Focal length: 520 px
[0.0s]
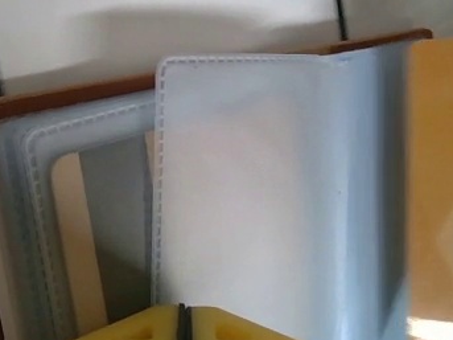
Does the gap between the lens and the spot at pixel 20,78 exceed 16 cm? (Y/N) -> N
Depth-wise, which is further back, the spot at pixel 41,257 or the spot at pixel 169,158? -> the spot at pixel 169,158
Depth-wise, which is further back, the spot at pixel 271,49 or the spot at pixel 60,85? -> the spot at pixel 271,49
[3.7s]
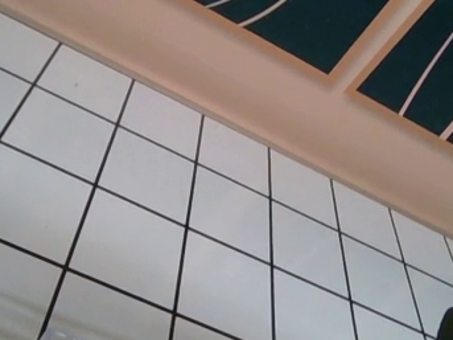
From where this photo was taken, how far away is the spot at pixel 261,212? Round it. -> 60 cm
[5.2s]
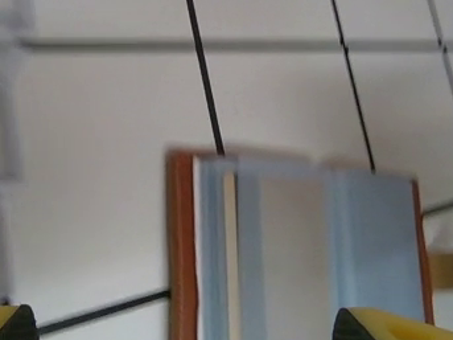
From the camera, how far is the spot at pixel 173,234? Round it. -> 21 cm
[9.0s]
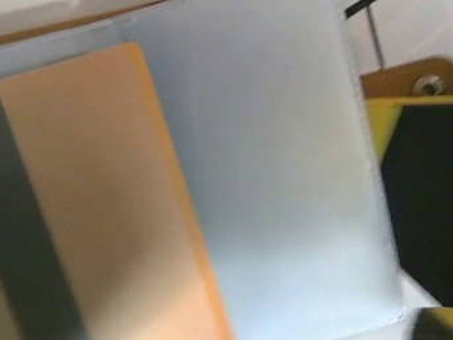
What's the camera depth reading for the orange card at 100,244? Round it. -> 10 cm
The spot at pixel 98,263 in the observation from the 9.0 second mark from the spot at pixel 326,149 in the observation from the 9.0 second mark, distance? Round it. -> 6 cm
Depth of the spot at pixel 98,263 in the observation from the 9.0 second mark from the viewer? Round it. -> 10 cm
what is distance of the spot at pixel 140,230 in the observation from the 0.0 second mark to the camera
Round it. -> 10 cm
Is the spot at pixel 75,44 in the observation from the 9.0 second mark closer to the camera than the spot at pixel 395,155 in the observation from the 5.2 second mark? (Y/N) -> Y
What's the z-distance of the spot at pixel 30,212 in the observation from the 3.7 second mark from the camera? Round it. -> 43 cm
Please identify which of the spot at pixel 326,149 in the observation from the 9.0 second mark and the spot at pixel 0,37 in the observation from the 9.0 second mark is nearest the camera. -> the spot at pixel 0,37 in the observation from the 9.0 second mark
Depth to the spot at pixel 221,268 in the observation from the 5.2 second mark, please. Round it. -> 21 cm
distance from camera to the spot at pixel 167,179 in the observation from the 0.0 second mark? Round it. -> 11 cm
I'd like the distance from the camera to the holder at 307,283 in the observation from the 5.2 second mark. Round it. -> 23 cm
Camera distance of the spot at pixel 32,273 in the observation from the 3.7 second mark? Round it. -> 40 cm
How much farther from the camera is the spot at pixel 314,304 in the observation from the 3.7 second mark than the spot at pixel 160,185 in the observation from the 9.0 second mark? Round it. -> 43 cm
